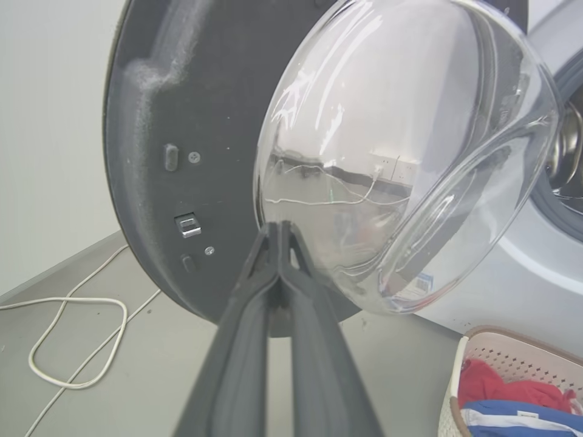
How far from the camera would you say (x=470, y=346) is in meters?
0.519

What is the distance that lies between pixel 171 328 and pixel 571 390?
0.782 meters

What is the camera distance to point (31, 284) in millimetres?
903

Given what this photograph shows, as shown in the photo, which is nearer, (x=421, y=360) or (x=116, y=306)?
(x=421, y=360)

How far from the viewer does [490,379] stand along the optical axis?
0.533 m

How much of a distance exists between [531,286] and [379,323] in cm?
31.2

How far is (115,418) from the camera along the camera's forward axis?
0.552 meters

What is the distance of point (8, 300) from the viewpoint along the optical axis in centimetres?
89.4

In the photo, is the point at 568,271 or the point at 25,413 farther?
the point at 25,413

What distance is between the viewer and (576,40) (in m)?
0.351

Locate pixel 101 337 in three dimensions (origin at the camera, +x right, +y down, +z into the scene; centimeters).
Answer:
(-45.2, 28.5, 70.7)

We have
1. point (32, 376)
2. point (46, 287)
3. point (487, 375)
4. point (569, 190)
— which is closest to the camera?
point (569, 190)

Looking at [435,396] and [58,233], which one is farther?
[58,233]

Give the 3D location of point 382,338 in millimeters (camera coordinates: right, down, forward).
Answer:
(204, 270, 671)

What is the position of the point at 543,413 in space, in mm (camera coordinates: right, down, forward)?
(367, 284, 418)

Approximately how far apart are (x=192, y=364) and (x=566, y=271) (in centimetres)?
71.5

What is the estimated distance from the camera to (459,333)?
2.196ft

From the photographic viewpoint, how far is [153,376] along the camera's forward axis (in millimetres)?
607

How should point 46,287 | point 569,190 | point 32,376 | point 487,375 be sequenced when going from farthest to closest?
1. point 46,287
2. point 32,376
3. point 487,375
4. point 569,190

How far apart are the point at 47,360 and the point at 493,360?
950 mm

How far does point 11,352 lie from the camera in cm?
71.2

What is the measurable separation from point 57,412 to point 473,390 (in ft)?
2.580

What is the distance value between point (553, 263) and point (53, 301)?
1.184 m
